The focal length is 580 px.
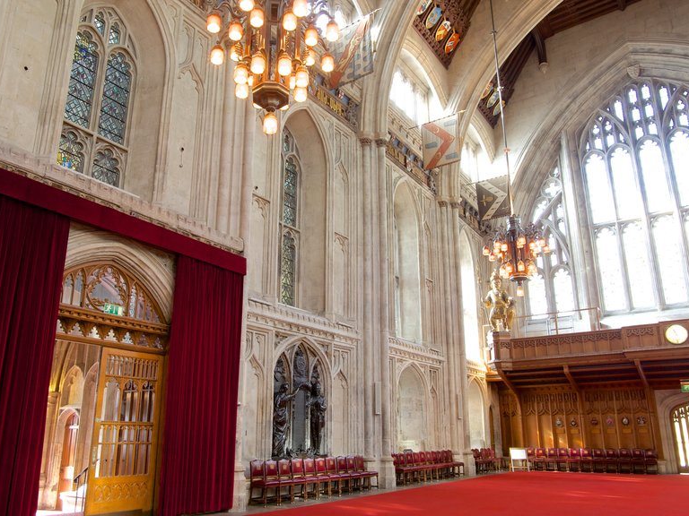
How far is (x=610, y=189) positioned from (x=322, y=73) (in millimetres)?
13184

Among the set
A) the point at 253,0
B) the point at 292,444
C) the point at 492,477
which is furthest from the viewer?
the point at 492,477

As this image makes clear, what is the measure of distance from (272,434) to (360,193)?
616 centimetres

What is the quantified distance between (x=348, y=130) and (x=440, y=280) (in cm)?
563

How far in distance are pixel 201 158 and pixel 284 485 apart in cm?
550

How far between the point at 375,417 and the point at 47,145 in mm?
8394

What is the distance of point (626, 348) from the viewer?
1619cm

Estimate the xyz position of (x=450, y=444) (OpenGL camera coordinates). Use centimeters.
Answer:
(289, -510, -1607)

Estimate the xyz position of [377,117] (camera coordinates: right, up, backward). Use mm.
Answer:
(810, 3511, -14672)

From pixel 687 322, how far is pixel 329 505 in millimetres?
11347

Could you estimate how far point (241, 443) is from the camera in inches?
363

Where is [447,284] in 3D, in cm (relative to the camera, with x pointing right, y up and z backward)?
(305, -79, -1757)

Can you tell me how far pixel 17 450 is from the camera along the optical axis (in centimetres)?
601

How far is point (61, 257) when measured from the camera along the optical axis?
686cm

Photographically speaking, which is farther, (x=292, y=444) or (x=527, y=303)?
(x=527, y=303)

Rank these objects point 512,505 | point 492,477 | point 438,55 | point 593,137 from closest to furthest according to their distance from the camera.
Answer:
point 512,505 < point 492,477 < point 438,55 < point 593,137

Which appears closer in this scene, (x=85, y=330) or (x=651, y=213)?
(x=85, y=330)

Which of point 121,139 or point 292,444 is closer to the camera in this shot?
point 121,139

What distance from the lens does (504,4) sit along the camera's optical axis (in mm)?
18712

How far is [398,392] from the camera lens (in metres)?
15.6

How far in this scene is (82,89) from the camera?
8701 millimetres

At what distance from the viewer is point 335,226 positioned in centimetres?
1324

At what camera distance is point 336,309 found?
1268cm
